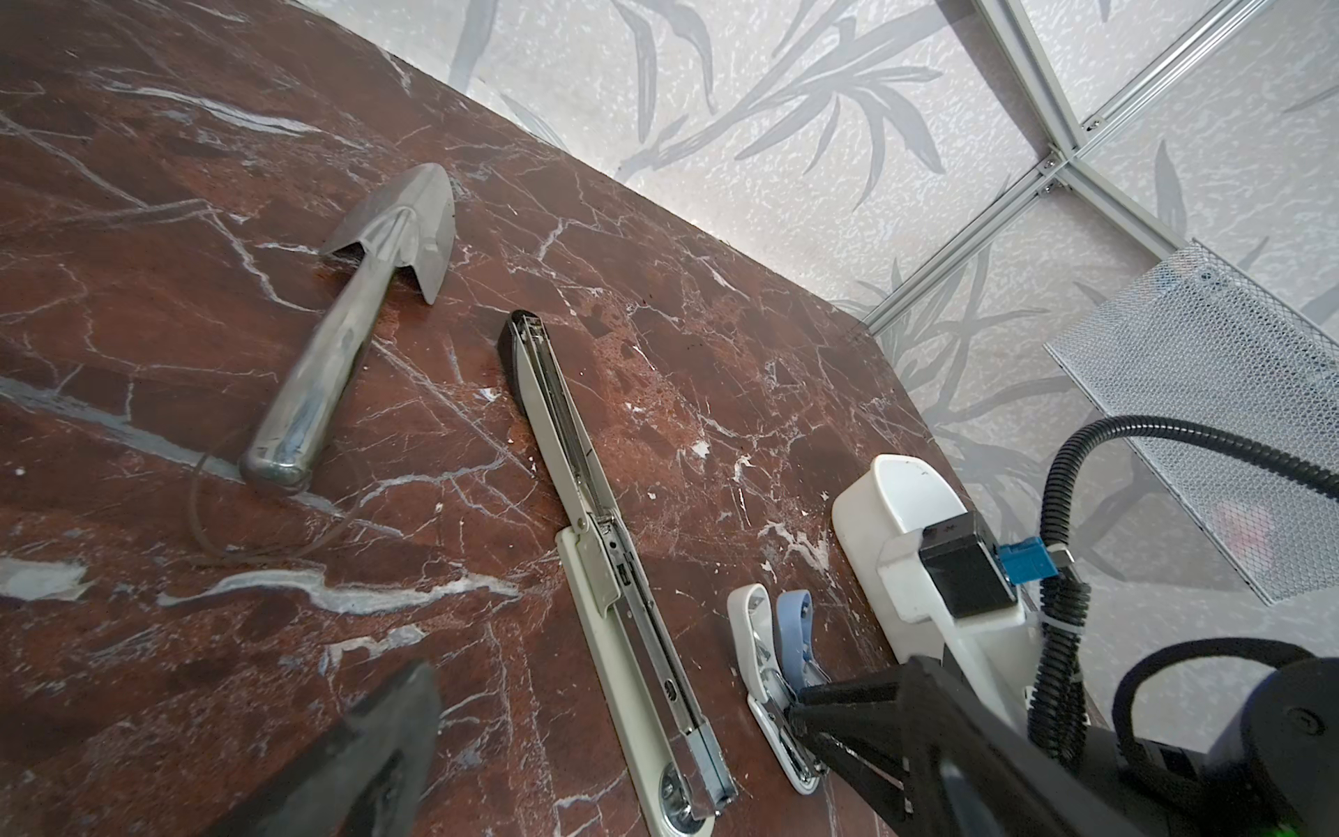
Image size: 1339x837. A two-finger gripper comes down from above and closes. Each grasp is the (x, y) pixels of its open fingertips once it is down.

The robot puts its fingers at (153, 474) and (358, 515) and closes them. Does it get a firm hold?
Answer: No

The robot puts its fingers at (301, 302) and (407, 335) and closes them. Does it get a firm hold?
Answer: Yes

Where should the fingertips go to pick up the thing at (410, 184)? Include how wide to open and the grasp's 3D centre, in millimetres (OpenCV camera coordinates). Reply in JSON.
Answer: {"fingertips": [[285, 290], [422, 345]], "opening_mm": 67, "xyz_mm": [-170, -50, 258]}

